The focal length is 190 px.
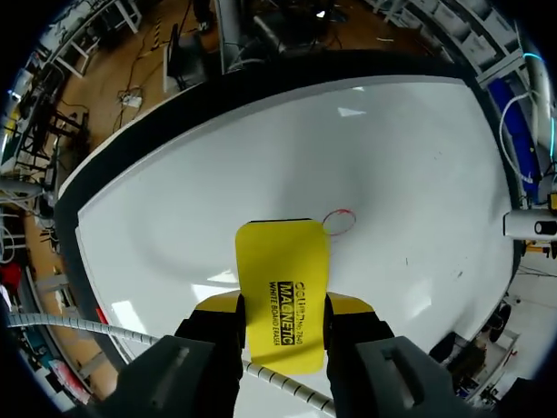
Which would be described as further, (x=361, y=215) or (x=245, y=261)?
(x=361, y=215)

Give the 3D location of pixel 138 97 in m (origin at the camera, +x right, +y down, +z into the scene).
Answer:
(-1.050, -0.830, 0.959)

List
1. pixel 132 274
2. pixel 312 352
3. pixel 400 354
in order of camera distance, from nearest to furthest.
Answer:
pixel 400 354
pixel 312 352
pixel 132 274

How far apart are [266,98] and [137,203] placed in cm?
20.0

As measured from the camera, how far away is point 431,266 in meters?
0.191

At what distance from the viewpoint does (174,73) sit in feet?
2.154

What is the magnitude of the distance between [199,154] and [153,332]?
244 millimetres

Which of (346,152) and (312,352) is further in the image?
(346,152)

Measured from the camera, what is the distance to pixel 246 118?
0.196 meters

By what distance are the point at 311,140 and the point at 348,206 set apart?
8.2 cm

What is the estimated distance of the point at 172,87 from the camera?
67.7 centimetres

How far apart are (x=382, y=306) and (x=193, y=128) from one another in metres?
0.313

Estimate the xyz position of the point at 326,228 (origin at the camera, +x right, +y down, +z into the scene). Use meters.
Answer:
(0.049, 0.020, 0.191)

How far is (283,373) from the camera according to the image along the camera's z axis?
0.086 m

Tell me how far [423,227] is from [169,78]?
1.090 metres

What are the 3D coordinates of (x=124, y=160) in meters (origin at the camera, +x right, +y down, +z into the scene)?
(-0.209, -0.066, 0.192)

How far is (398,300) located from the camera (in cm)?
18.8

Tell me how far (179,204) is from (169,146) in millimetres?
73

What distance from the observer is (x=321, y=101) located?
0.199 m

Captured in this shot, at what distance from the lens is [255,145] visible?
19.5 cm

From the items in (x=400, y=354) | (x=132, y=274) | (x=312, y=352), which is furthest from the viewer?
(x=132, y=274)

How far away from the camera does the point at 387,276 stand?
0.190 metres
